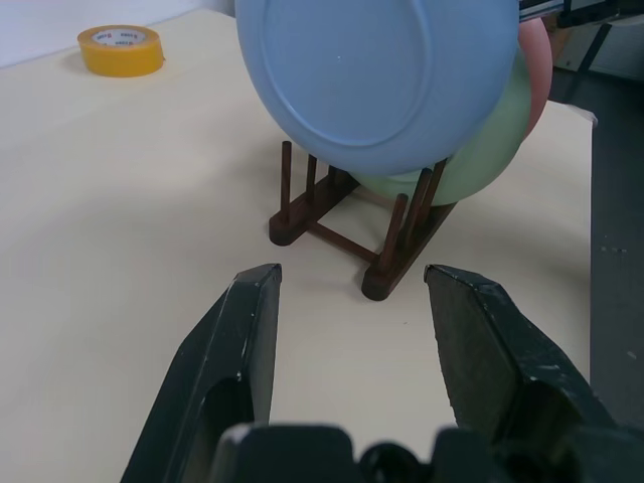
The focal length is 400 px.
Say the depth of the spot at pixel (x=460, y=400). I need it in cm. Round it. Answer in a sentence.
The depth of the spot at pixel (x=460, y=400) is 8 cm.

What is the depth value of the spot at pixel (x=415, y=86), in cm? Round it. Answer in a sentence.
The camera sees the spot at pixel (x=415, y=86) at a depth of 20 cm.

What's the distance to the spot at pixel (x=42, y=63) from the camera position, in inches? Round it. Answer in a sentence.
The depth of the spot at pixel (x=42, y=63) is 21 in.

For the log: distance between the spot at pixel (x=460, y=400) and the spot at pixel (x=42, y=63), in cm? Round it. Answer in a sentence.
The real-world distance between the spot at pixel (x=460, y=400) and the spot at pixel (x=42, y=63) is approximately 67 cm.

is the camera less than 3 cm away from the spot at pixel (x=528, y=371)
No.

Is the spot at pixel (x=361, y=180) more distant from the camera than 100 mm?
Yes.

